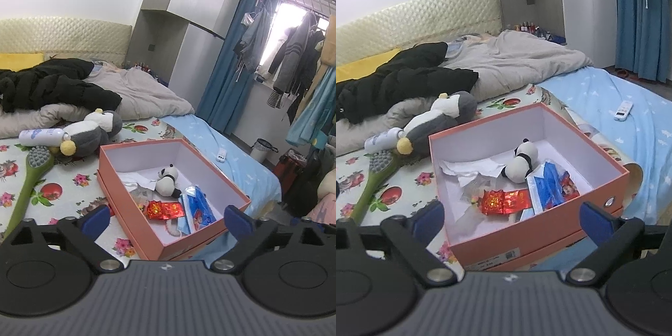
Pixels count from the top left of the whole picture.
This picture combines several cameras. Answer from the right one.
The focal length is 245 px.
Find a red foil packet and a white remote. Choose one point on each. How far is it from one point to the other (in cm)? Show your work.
Red foil packet: at (505, 201), depth ≈ 49.6 cm
White remote: at (623, 110), depth ≈ 76.0 cm
Difference across the image ≈ 45.6 cm
Depth difference = 76.0 − 49.6 = 26.4 cm
Straight-line distance = √(difference across the image² + depth difference²) = √(45.6² + 26.4²) = 52.7 cm
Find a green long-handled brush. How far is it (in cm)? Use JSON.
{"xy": [375, 183], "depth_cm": 61.1}
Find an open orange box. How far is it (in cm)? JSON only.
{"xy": [534, 232], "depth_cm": 35.2}
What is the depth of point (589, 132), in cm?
53.1
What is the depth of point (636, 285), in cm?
4.8
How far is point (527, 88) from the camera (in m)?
1.021
